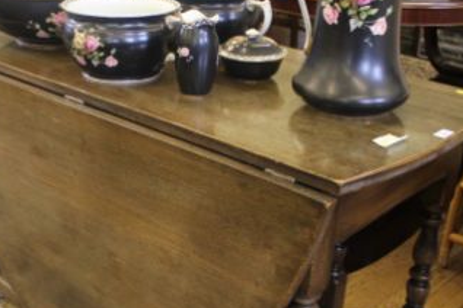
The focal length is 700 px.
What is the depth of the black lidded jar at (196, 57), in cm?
111.0
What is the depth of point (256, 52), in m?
1.205
